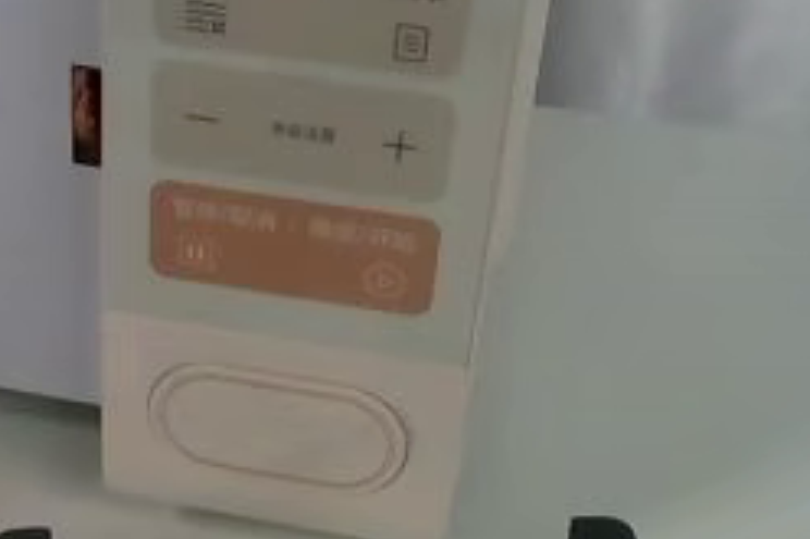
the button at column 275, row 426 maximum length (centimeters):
5.7
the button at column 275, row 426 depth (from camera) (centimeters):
28.1
